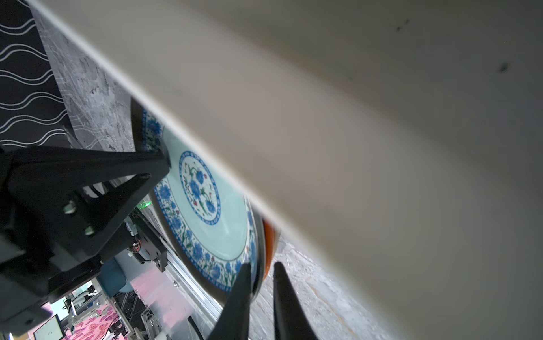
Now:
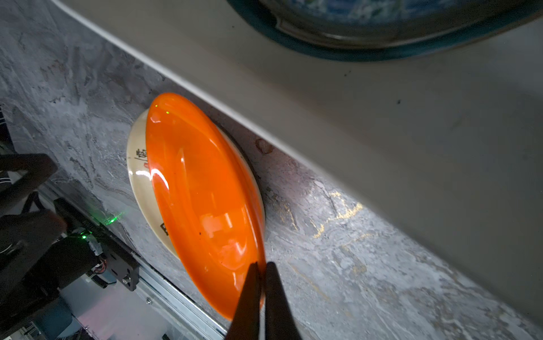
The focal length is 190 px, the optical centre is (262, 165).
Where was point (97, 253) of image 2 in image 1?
[132, 234]
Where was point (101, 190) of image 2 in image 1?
hidden
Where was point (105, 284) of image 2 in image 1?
[143, 260]
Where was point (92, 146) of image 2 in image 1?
[122, 135]
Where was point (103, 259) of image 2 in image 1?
[138, 239]
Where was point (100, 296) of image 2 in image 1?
[142, 270]
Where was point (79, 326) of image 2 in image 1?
[131, 288]
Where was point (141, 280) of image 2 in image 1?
[169, 264]
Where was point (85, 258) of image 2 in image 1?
[124, 236]
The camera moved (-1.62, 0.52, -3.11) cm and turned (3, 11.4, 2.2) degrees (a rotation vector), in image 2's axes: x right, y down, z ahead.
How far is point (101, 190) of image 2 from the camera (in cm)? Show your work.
In image 1: hidden, so can't triangulate
Depth ~ 27.4 cm
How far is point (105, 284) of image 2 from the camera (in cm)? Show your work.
In image 1: (143, 260)
Lens distortion: small, but non-square pixels can throw off triangulation
Depth ~ 36.8 cm
